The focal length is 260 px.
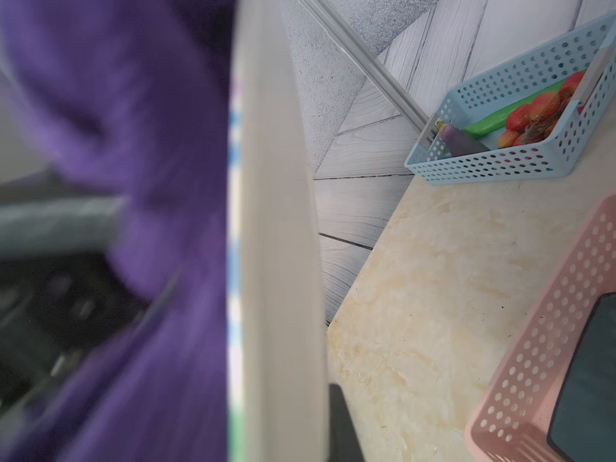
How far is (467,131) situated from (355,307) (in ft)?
1.43

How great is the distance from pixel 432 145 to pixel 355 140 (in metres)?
0.18

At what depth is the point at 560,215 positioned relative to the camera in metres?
0.37

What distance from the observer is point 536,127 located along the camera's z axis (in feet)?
1.35

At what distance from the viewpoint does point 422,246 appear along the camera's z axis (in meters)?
0.54

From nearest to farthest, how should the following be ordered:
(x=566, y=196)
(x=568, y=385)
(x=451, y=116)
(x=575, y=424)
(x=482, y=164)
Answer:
1. (x=575, y=424)
2. (x=568, y=385)
3. (x=566, y=196)
4. (x=482, y=164)
5. (x=451, y=116)

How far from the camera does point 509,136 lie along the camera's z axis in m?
0.47

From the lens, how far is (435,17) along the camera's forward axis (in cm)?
51.3

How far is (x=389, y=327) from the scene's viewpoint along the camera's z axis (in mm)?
505

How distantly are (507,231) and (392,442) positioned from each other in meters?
0.35

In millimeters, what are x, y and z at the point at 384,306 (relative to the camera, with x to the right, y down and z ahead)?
(160, 149, 542)

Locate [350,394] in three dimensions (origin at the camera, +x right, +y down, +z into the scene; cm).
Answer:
(8.2, 29.9, 49.7)

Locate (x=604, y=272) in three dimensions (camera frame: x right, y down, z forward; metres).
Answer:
(0.327, 0.042, 0.293)

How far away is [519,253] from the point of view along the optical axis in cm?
38.7

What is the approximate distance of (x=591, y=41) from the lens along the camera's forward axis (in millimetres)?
405

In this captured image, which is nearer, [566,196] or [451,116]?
[566,196]

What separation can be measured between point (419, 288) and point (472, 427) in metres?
0.26

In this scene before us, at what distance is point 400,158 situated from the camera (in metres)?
0.74

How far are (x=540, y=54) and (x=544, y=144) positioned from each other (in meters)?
0.20

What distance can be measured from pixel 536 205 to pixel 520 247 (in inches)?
2.68

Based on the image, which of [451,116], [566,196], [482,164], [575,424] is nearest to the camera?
[575,424]

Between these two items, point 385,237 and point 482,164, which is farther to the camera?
point 385,237

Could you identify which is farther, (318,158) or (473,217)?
(318,158)
